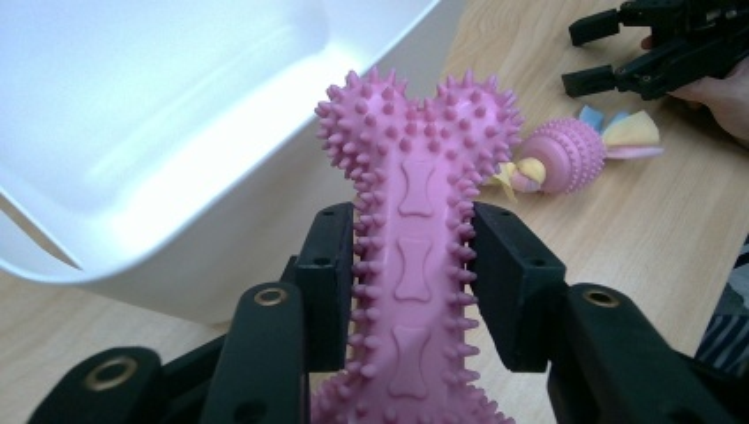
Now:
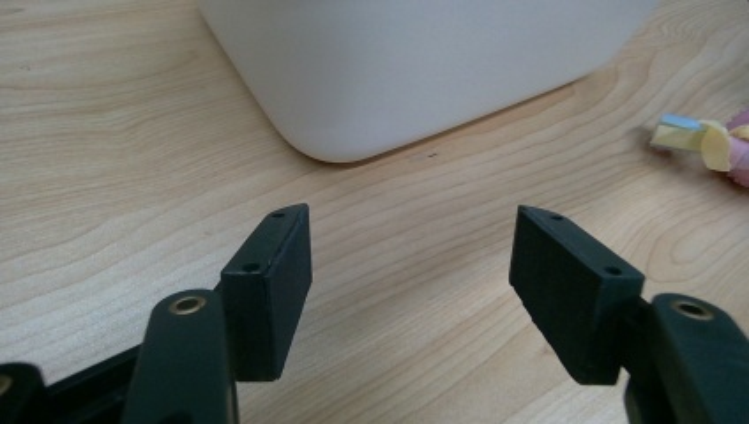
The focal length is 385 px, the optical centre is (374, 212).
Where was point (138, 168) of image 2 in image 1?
hidden
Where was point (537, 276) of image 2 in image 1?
on the gripper
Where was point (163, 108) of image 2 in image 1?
[89, 318]
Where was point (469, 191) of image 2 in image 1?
hidden
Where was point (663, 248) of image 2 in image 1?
hidden
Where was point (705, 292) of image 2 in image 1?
hidden
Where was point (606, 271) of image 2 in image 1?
on the gripper
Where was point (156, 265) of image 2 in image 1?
out of view
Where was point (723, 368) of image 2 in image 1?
on the gripper
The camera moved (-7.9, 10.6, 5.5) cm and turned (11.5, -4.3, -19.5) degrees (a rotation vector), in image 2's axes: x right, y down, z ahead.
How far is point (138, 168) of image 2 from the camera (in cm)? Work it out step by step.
In image 1: hidden, so can't triangulate
Depth ≈ 17.0 cm
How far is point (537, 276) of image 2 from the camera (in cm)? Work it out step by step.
In image 1: it moves with the camera, so can't triangulate
Depth ≈ 9.0 cm
